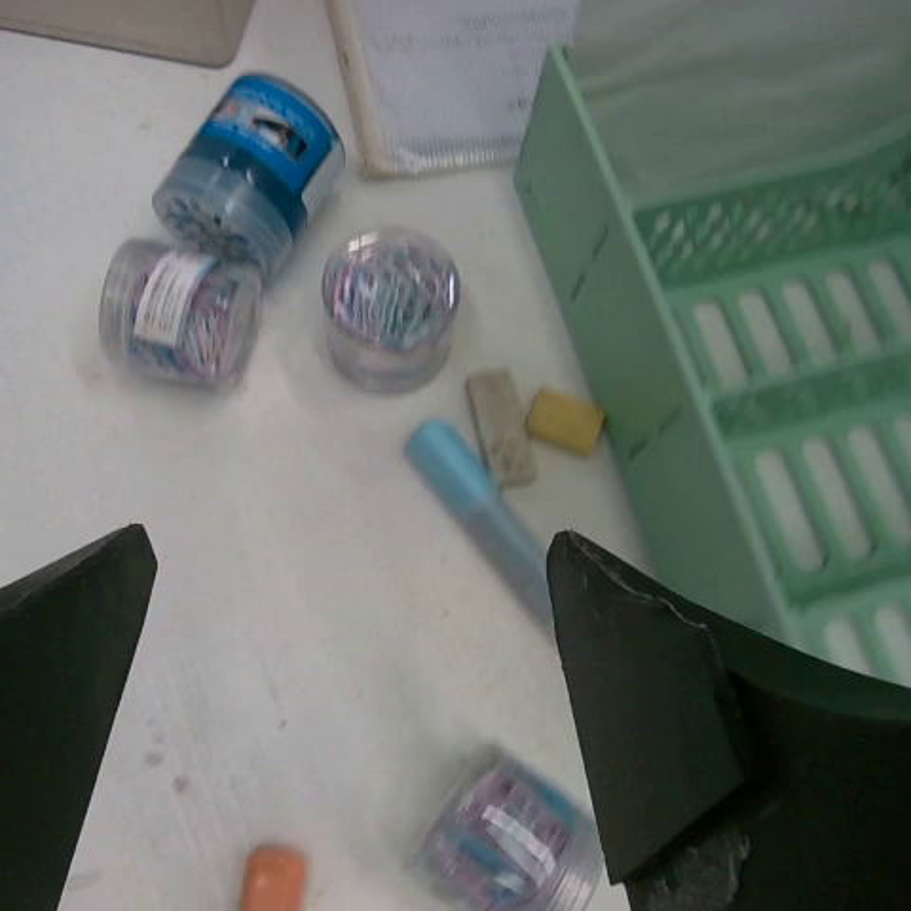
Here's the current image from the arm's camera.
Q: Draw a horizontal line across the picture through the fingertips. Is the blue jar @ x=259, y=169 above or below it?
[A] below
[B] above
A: B
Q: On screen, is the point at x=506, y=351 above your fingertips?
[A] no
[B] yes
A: B
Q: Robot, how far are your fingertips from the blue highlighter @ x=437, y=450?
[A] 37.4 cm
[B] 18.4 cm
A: B
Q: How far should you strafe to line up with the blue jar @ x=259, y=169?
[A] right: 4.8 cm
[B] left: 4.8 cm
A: B
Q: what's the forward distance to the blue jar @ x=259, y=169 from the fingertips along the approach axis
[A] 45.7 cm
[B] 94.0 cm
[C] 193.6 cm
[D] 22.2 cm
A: D
